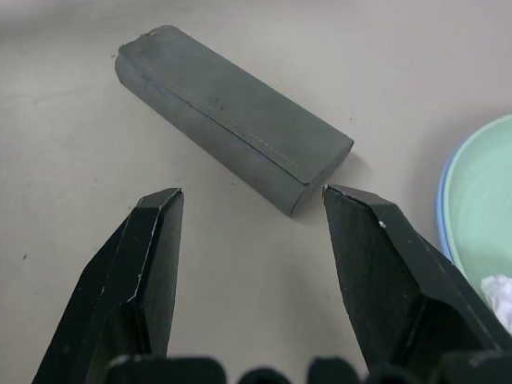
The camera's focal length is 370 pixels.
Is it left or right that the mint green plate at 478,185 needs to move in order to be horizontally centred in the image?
left
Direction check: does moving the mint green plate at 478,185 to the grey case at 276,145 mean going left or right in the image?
left
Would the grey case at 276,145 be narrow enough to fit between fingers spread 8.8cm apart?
yes
